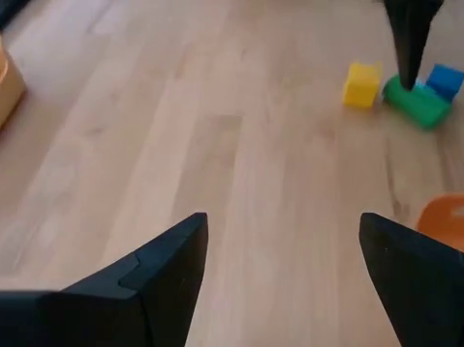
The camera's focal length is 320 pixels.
(1) What is the distance between the camera and the blue block at 446,78? In inches, please.
Solution: 11.8 inches.
(2) Can you estimate how wide the blue block at 446,78 actually is? In inches, please.
Solution: 1.2 inches.
